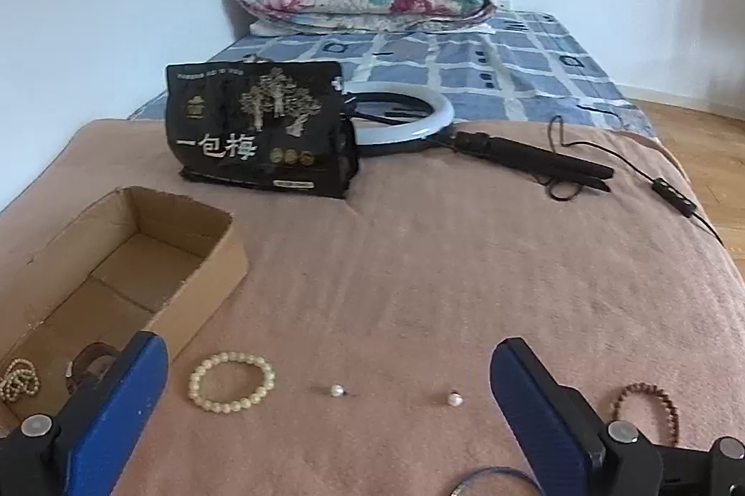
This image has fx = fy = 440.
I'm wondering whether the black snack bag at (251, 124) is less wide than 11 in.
Yes
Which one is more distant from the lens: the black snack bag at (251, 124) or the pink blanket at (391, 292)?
Probably the black snack bag.
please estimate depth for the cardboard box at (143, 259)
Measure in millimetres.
Approximately 428 mm.
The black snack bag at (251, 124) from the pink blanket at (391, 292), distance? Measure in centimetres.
Close to 25.4 cm.
